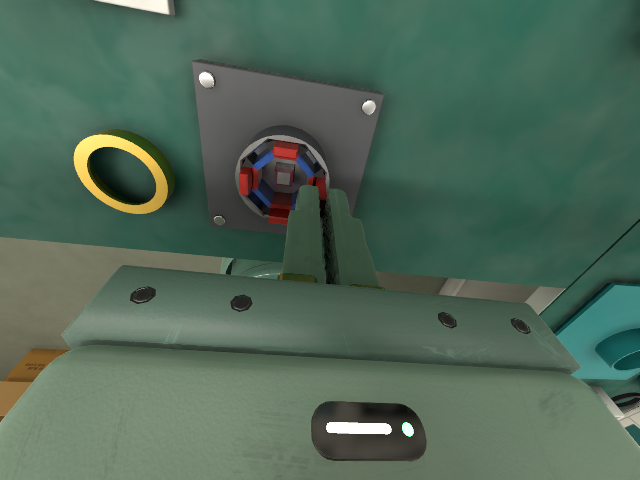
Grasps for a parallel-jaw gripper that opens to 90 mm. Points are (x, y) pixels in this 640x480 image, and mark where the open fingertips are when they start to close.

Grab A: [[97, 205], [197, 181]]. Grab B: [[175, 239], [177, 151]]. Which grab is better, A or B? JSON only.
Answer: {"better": "A", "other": "slips"}

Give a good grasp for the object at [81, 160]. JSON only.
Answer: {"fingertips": [[74, 119], [175, 213]]}

